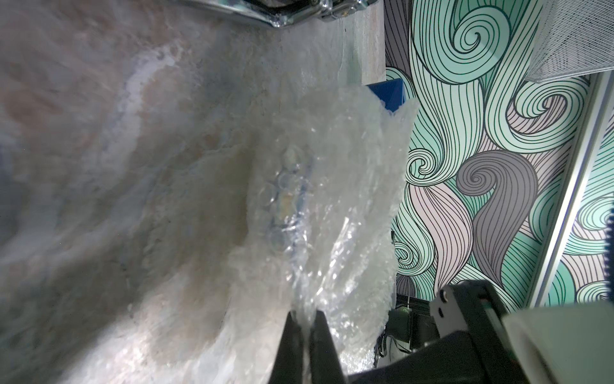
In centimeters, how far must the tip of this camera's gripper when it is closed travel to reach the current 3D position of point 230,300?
5.0

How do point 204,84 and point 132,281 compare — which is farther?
point 204,84

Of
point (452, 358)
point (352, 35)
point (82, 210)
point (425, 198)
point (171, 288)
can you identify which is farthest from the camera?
point (425, 198)

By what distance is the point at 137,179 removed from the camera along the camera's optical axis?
0.084 meters

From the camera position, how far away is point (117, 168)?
0.079 meters

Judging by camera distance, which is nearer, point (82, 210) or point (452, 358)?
point (82, 210)

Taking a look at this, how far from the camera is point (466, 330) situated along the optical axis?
0.126m

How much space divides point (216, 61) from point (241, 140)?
4.0cm

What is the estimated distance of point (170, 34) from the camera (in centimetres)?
9.3

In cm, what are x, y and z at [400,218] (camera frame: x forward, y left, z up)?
(74.3, -33.7, -7.8)

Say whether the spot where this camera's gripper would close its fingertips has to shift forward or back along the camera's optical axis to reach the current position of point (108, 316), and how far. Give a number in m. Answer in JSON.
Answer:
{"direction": "back", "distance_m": 0.017}

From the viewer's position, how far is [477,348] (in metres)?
0.118

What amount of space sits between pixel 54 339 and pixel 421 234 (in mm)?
828

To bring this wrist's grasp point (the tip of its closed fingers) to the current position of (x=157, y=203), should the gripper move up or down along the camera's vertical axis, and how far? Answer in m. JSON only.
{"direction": "up", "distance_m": 0.047}

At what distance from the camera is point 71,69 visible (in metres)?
0.068

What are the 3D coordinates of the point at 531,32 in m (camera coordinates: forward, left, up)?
(0.459, -0.489, 0.326)

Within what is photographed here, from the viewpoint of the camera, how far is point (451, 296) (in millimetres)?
145

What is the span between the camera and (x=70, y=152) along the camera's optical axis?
69 mm

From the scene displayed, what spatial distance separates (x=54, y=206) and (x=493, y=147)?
77.1 cm

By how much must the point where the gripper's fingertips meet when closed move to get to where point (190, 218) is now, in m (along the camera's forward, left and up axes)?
(0.008, 0.054, 0.040)

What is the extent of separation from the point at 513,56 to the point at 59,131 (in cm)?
74.3

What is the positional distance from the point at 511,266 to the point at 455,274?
0.492 feet

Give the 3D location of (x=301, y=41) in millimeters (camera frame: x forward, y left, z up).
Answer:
(182, 2, 122)

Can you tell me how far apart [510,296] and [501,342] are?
84.2 cm

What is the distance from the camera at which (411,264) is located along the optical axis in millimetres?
797

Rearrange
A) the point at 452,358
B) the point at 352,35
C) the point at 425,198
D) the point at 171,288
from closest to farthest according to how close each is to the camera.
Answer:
the point at 171,288 < the point at 452,358 < the point at 352,35 < the point at 425,198

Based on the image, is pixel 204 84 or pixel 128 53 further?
pixel 204 84
